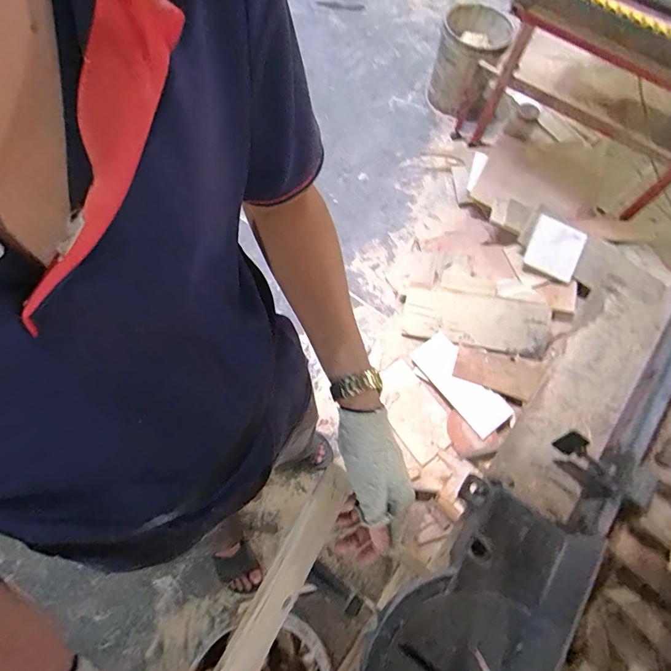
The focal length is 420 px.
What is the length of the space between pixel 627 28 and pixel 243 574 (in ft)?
5.815

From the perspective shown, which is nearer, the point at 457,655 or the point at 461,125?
the point at 457,655

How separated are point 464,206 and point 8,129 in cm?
167.5

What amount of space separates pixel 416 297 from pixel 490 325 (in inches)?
10.13

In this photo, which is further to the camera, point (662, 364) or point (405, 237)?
point (405, 237)

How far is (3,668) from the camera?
0.293 metres

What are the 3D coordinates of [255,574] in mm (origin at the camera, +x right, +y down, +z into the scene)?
(-219, 656, 1142)

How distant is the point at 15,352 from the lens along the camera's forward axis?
0.588ft

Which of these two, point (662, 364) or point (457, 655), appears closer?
point (457, 655)

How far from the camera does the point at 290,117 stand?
320 mm

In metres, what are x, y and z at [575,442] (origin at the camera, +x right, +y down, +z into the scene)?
(0.321, 0.143, 0.556)

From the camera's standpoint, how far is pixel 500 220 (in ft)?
4.933

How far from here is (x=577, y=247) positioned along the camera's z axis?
1392mm

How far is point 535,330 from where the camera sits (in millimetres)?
1356

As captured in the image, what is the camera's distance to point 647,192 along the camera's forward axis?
1.569m

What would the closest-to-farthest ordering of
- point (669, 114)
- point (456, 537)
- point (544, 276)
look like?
point (456, 537) → point (544, 276) → point (669, 114)

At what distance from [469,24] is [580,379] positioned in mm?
1785

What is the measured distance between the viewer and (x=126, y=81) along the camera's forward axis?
0.504ft

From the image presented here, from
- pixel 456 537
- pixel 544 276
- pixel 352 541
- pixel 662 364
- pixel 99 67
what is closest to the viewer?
pixel 99 67

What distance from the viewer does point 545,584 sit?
19.23 inches

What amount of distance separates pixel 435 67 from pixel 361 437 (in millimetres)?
1939

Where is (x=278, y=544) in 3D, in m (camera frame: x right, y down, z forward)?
(-0.162, 0.596, 1.189)

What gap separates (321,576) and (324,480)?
153 mm
